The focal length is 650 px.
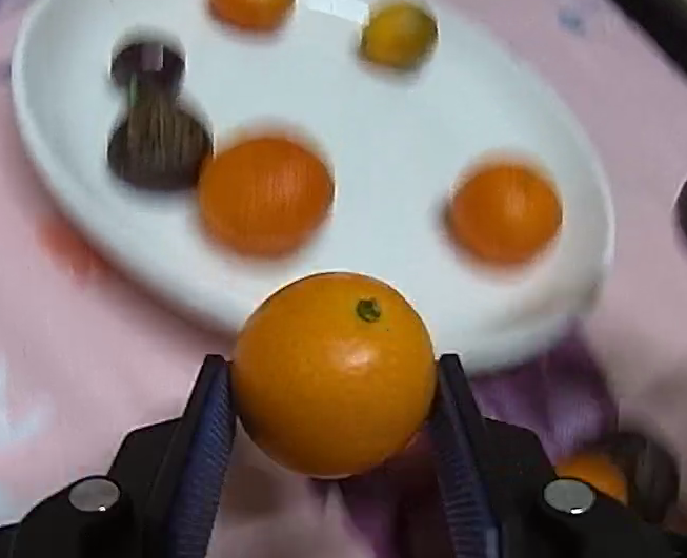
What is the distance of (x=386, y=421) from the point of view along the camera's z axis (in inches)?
4.19

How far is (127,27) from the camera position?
26.1 cm

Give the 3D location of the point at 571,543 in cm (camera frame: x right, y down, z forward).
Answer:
(2.8, 3.4, 7.3)

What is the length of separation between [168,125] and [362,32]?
146 millimetres

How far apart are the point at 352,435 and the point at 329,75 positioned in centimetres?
23.5

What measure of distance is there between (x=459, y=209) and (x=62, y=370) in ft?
0.500

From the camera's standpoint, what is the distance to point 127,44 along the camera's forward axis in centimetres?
22.5

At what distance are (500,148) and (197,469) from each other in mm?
260

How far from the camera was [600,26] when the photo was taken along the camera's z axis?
46.9cm

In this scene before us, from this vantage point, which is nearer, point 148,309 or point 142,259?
point 142,259

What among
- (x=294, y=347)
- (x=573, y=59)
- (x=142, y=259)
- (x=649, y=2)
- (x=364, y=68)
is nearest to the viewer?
(x=294, y=347)

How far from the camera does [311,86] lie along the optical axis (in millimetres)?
292

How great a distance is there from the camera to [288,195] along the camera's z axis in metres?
0.195

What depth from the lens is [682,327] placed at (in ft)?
0.949

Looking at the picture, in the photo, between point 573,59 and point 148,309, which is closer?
point 148,309

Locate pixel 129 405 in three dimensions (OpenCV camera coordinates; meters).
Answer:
(-0.060, 0.036, 0.174)

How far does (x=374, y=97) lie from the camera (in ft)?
0.998
